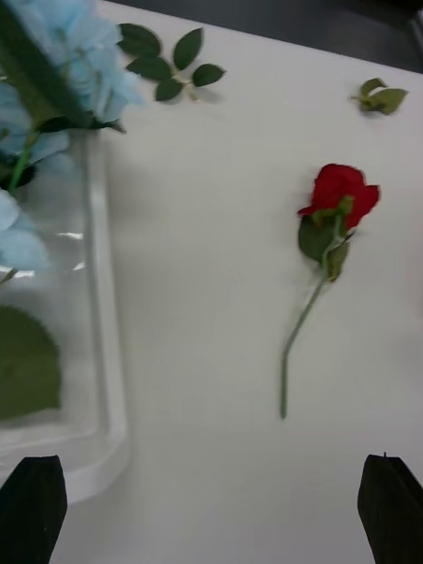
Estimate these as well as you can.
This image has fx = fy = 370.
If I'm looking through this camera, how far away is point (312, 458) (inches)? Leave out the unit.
14.5
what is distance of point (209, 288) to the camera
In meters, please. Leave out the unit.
0.391
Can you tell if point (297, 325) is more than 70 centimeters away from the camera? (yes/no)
No
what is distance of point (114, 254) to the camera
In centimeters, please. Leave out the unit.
36.6
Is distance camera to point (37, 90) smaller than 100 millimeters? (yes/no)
No
